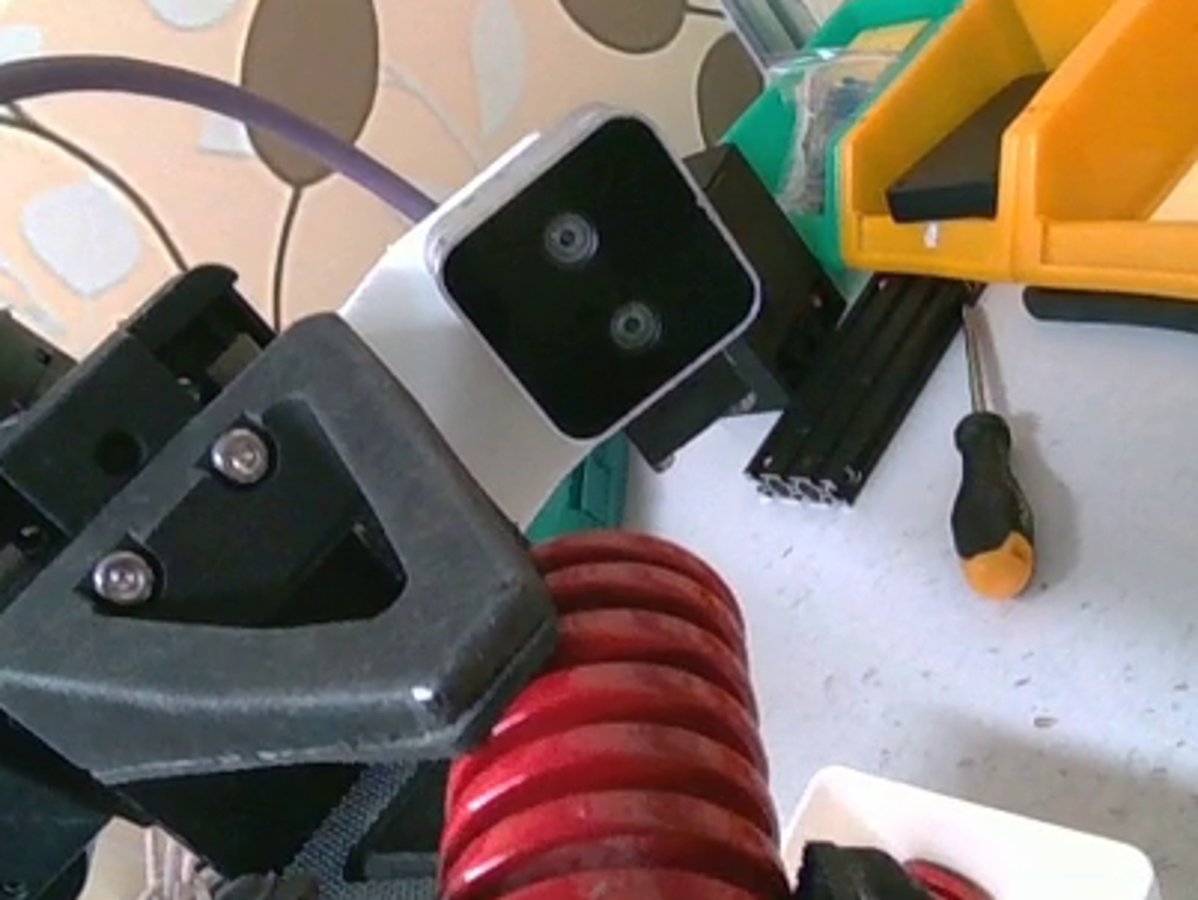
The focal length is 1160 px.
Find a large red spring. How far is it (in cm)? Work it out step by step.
Location: (615, 806)
Edges: (442, 859), (779, 859)
Size in pixels = 779 - 442 = 337 px
Real size ≈ 2.7 cm
Distance = focal length × real size / size in pixels = 1160 × 2.7 / 337 = 9.3 cm
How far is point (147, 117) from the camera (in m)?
0.651
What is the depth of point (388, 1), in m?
0.691
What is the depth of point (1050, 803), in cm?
39.1
